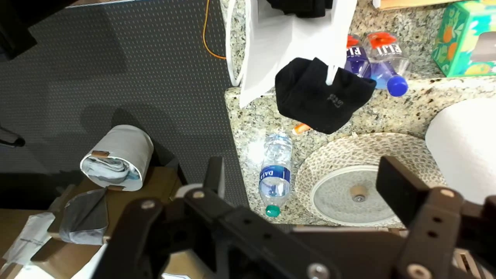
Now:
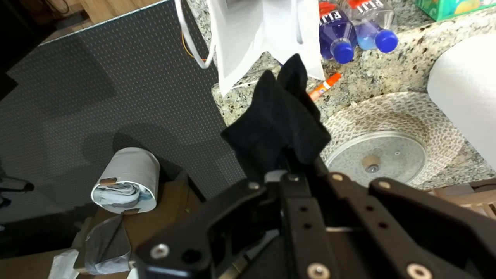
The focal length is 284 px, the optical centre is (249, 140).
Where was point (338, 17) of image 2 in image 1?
[358, 53]
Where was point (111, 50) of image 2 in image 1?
[131, 28]
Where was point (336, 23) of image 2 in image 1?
[355, 58]
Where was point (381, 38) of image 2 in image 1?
[392, 83]
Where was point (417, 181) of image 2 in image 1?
[398, 218]
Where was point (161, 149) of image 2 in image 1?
[158, 134]
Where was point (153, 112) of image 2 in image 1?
[159, 96]
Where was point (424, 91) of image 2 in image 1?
[422, 138]
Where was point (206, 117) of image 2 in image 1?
[209, 112]
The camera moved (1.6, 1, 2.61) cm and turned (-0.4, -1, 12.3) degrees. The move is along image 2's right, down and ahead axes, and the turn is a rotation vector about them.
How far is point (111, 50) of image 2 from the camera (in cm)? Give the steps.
Match in image 1: (131, 28)
Lens distortion: small
Without the rotation = (131, 28) rotated by (0.4, 1, -12.3) degrees = (115, 54)
Disparity in x = 115 − 111 = 4 px, too small to triangulate
Depth by eye ≈ 154.7 cm
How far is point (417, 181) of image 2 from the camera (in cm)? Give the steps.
Match in image 1: (398, 218)
Lens distortion: small
Without the rotation = (398, 218) rotated by (0.4, 1, -12.3) degrees = (417, 182)
Disparity in y = 182 − 181 = 1 px, too small to triangulate
Depth by eye ≈ 78.0 cm
